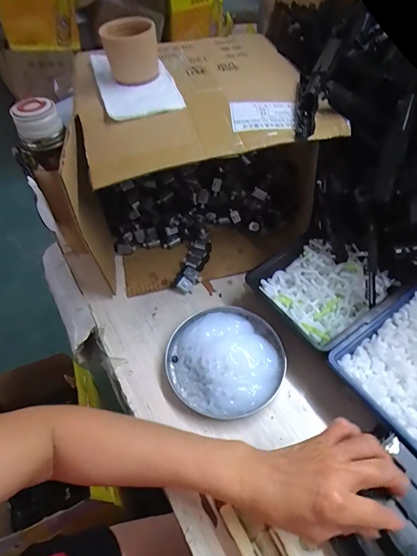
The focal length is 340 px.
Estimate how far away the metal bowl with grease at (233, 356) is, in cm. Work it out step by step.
Edges: (164, 363), (286, 363)
Physical size ≈ 15.2 cm
Size in the image = 286 − 164 = 122 px
Distance = focal length × physical size / size in the image = 340 × 15.2 / 122 = 42.4 cm
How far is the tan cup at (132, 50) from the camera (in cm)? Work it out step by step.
Edges: (128, 16), (128, 85)
Physical size ≈ 8.2 cm
Size in the image = 85 − 16 = 69 px
Distance = focal length × physical size / size in the image = 340 × 8.2 / 69 = 40.4 cm
